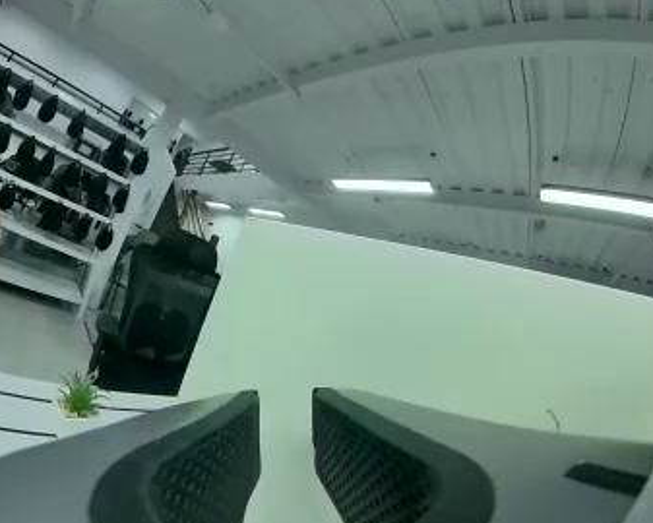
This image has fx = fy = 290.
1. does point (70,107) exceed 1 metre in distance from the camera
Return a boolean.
true
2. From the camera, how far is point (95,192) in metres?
roughly 2.1 metres
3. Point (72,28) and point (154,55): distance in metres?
roughly 1.0 metres
